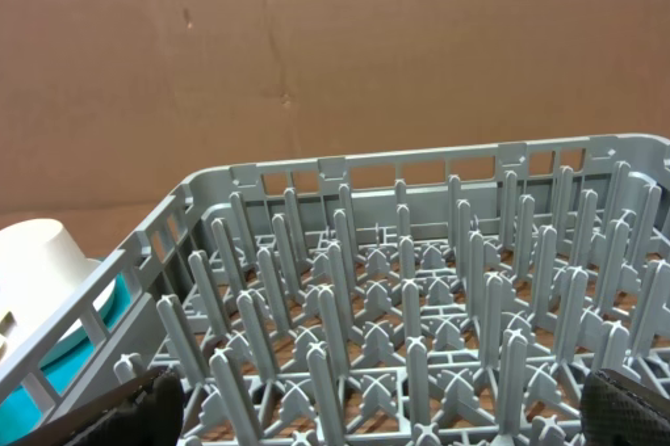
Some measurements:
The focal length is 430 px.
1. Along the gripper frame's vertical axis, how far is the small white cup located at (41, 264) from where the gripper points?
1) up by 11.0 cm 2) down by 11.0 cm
2) down by 11.0 cm
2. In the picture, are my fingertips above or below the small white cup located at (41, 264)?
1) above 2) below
2) below
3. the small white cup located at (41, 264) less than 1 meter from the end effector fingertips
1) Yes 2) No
1) Yes
